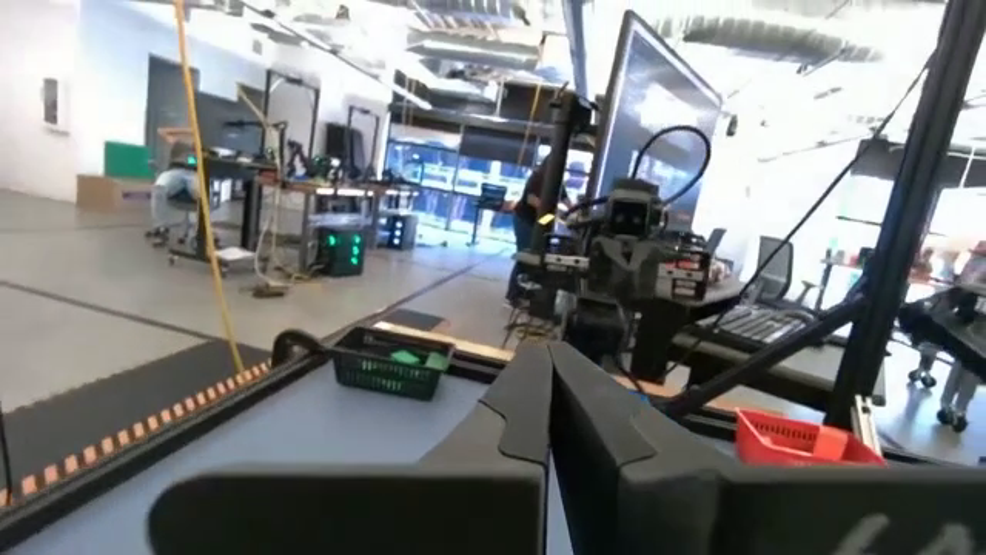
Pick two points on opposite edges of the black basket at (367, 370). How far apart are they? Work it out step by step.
Actual size ~ 14.6 cm
Edges: (331, 351), (443, 373)
Size in pixels = sqrt((443 - 331)**2 + (373 - 351)**2) = 114 px
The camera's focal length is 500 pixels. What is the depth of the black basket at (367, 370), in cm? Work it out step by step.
Depth = focal length * actual size / size in pixels = 500 * 14.6 / 114 = 64.0 cm
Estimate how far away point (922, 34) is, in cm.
385.5
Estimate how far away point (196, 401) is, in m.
2.148
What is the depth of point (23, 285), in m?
3.166
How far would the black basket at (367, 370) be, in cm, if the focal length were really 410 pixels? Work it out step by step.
Depth = focal length * actual size / size in pixels = 410 * 14.6 / 114 = 52.5 cm
